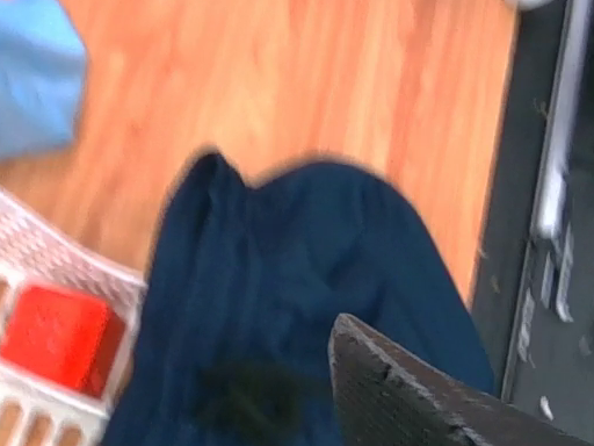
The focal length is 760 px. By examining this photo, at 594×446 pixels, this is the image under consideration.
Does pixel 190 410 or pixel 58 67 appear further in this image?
pixel 58 67

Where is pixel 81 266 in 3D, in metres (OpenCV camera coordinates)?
(-0.133, 0.027, 0.451)

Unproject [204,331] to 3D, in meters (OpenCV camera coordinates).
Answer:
(-0.051, 0.059, 0.407)

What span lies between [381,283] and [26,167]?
11.36 inches

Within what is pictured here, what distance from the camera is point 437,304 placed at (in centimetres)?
50.0

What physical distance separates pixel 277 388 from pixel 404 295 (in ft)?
0.419

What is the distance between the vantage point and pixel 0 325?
1.693 feet

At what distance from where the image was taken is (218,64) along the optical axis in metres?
0.601

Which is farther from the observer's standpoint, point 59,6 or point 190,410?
point 59,6

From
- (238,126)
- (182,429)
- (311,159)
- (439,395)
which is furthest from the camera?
(238,126)

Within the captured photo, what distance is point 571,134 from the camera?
22.43 inches

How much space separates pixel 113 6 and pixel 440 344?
0.380 metres

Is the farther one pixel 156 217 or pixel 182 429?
pixel 156 217

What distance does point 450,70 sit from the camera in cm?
59.3

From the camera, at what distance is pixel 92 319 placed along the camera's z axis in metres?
0.459

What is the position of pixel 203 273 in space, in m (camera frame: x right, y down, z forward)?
(-0.054, 0.029, 0.425)

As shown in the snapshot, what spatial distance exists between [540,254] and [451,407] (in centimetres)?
45.6

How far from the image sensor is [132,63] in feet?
1.982

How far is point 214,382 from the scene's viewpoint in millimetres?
394

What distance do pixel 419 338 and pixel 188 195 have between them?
0.545ft

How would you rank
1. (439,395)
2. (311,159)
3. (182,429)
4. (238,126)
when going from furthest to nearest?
(238,126), (311,159), (182,429), (439,395)

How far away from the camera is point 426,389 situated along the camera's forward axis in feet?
0.358

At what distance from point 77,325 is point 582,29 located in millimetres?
422
